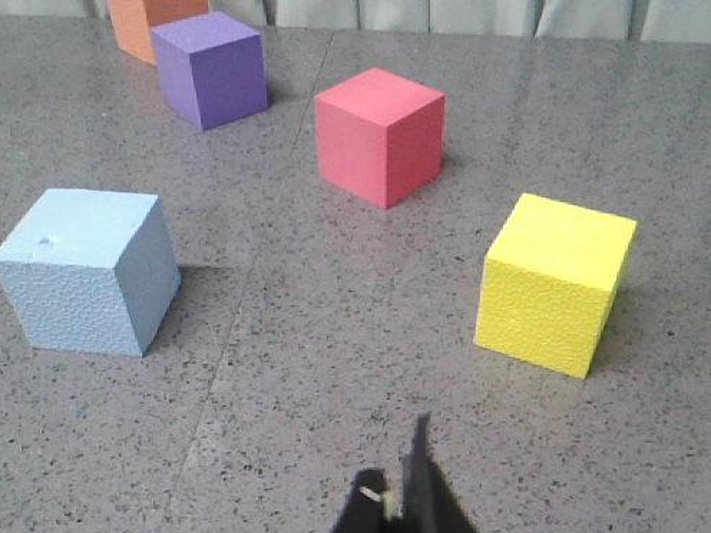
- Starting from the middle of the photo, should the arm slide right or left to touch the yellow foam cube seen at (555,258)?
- Right.
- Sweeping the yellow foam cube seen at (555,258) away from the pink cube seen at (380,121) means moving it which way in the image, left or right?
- Right.
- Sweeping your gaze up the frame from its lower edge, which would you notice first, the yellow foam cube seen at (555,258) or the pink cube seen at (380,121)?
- The yellow foam cube.
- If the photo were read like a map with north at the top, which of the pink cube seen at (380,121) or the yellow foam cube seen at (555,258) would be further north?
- The pink cube.
